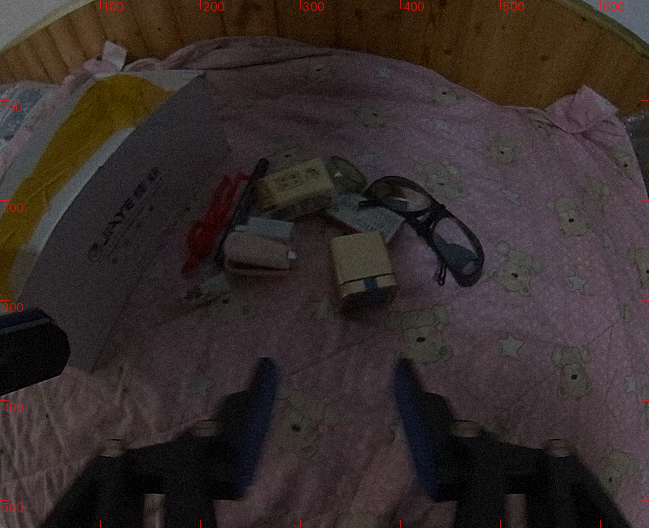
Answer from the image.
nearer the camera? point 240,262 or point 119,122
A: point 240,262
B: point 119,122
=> A: point 240,262
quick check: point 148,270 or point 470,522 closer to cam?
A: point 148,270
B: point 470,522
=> B: point 470,522
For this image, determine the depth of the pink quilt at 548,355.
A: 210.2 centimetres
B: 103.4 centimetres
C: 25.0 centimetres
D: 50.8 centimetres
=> C: 25.0 centimetres
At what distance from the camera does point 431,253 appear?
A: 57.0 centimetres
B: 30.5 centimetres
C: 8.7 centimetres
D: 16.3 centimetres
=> B: 30.5 centimetres
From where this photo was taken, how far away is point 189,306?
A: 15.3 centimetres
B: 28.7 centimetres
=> B: 28.7 centimetres
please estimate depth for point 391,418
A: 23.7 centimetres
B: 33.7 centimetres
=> A: 23.7 centimetres
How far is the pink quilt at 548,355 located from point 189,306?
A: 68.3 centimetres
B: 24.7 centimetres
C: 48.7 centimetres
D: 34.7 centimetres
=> D: 34.7 centimetres
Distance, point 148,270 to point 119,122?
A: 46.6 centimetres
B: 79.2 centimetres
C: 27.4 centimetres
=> C: 27.4 centimetres
